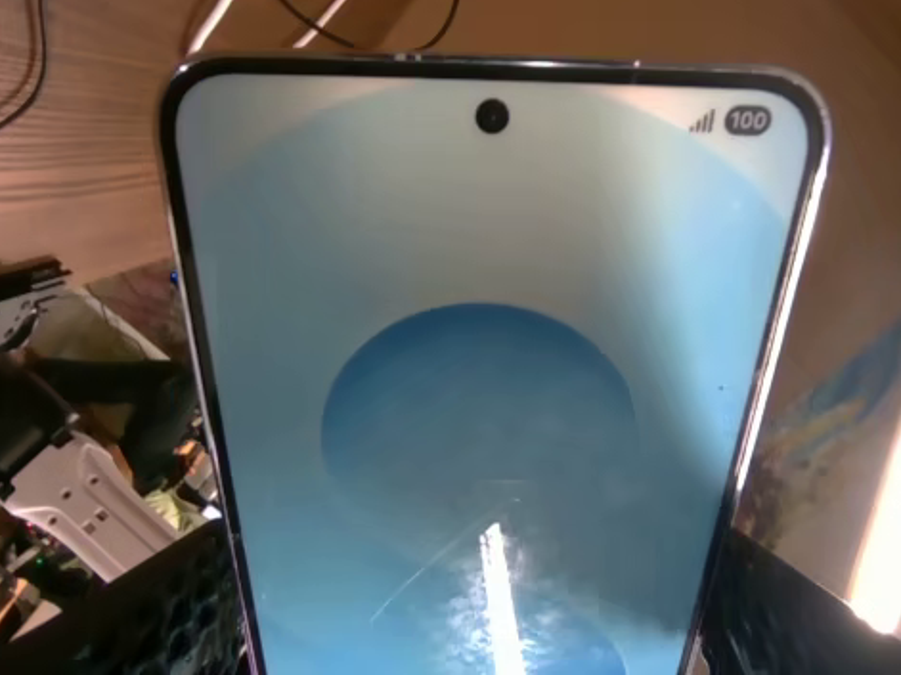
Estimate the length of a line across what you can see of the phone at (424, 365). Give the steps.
Real size ≈ 7.2 cm
Edges: (197, 365), (771, 365)
Size in pixels = 771 - 197 = 574 px
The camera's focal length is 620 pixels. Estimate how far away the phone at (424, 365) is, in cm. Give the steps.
Depth = focal length · real size / size in pixels = 620 · 7.2 / 574 = 7.8 cm
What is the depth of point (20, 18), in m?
0.352
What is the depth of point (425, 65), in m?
0.066
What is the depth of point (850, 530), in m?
2.125
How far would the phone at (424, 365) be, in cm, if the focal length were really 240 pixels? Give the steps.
Depth = focal length · real size / size in pixels = 240 · 7.2 / 574 = 3.0 cm
